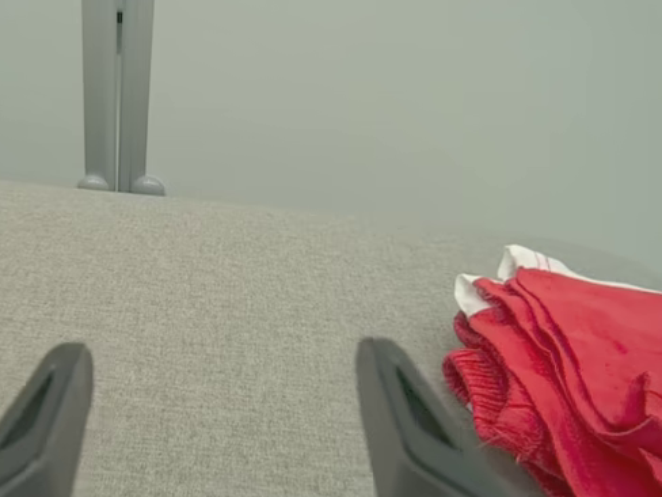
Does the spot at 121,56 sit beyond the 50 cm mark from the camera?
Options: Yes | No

Yes

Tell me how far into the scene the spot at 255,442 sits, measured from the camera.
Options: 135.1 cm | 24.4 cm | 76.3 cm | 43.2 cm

24.4 cm

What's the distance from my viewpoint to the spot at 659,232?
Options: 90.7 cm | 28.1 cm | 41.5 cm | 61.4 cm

90.7 cm

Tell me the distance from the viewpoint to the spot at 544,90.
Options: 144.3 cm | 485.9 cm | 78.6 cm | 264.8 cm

78.6 cm

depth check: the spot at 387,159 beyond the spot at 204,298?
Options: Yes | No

Yes

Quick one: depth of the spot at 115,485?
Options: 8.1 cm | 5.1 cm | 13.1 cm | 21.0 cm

21.0 cm

